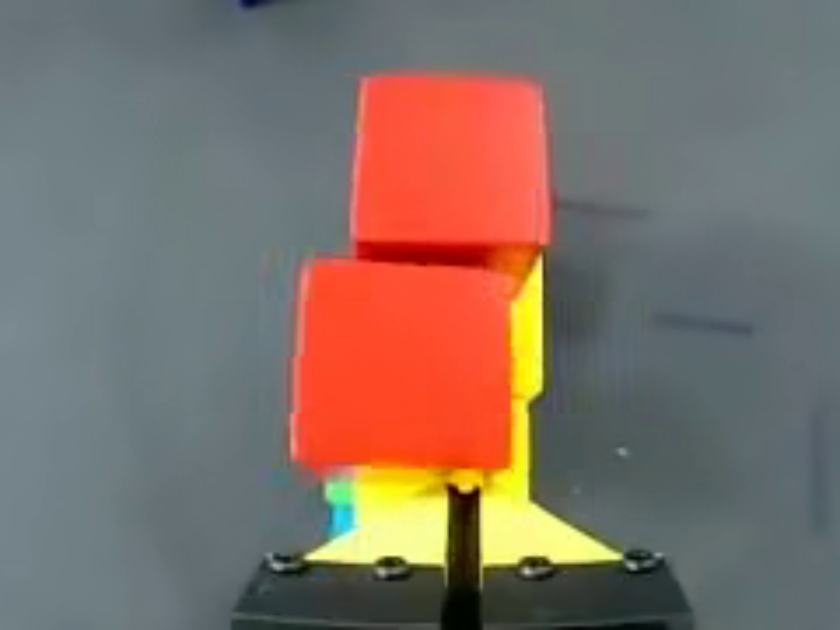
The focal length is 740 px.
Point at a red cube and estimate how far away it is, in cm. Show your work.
Pixel: (404, 376)
Endpoints: (295, 365), (509, 365)
Apparent span = 509 - 295 = 214 px
Real span ≈ 2.9 cm
Depth = focal length · real span / apparent span = 740 · 2.9 / 214 = 10.0 cm
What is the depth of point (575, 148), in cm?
25.9
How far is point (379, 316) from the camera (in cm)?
10.2
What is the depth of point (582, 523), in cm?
20.4
